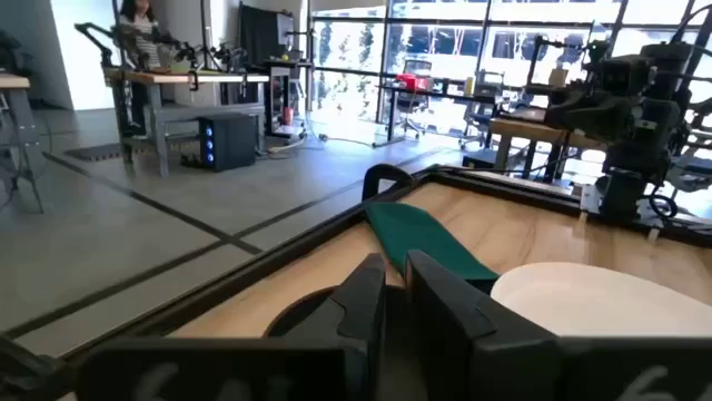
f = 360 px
Please give distance of point (57, 251) from point (451, 127). Give it in feet. No need to be exact. Spell it out.

fourteen feet

please estimate depth for point (401, 384)
Give it in feet. No need to be exact. Spell it out.

one foot

Range to point (451, 127) in feet? No need to be exact. Spell it out.

sixteen feet

Estimate how far from the lens point (80, 279) is. Give it in feet. No need to be exact. Spell it out.

six feet

Checking: how far is point (80, 279) from point (501, 20) in feet? No need to be exact. Spell it out.

fifteen feet

